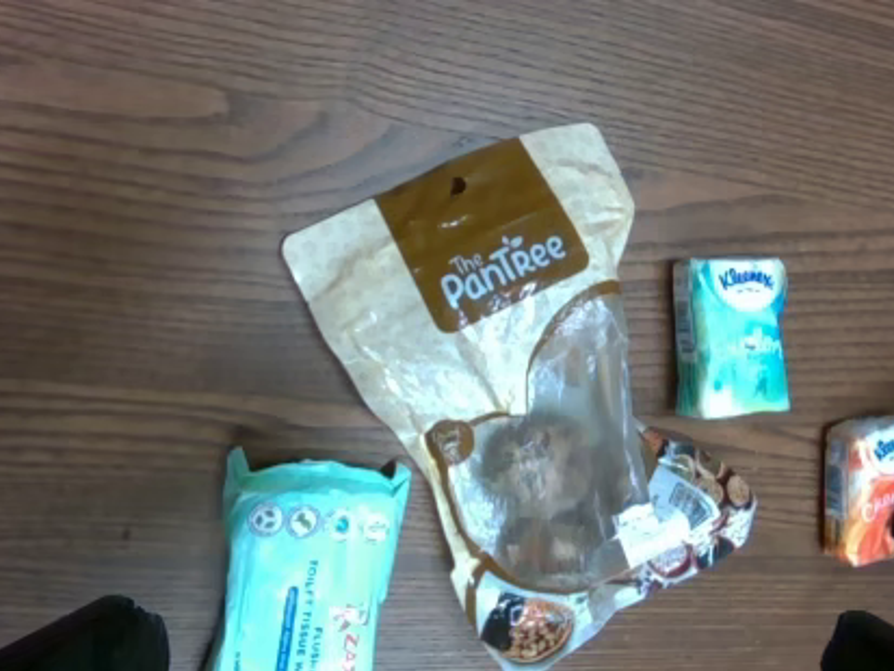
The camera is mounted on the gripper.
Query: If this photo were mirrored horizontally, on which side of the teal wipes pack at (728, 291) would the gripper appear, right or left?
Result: right
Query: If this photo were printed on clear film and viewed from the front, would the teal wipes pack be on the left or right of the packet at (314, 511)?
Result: right
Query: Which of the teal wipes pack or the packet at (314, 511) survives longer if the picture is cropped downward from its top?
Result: the packet
